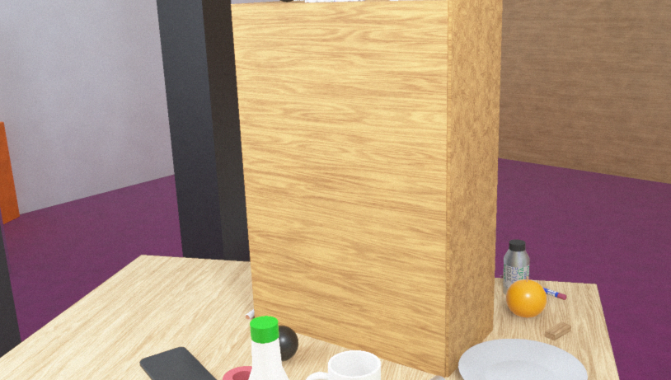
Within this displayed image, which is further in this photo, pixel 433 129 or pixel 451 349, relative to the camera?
pixel 451 349

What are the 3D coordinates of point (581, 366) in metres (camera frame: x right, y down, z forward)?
(0.362, 0.259, 1.037)

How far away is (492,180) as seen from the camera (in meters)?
1.102

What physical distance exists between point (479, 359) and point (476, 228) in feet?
0.662

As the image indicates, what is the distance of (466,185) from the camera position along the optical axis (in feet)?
3.352

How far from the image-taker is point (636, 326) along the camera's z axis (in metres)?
2.465

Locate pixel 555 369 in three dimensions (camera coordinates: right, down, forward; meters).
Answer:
(0.329, 0.269, 1.055)

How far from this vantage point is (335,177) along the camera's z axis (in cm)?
107.7

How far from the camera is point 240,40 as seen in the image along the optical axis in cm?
111.6

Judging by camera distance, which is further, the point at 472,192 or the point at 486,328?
the point at 486,328

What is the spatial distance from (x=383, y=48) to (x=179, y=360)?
0.580 meters

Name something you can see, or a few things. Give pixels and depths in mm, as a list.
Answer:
- block [557,330]: 1158 mm
- bottle [515,264]: 1294 mm

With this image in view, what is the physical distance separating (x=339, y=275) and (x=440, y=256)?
190 millimetres

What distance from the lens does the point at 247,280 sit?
1.433 metres

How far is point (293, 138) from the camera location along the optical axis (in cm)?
110.5

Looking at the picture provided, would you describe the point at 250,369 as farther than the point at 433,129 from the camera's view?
Yes

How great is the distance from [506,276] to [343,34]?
580mm

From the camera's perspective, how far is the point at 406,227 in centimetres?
102.7
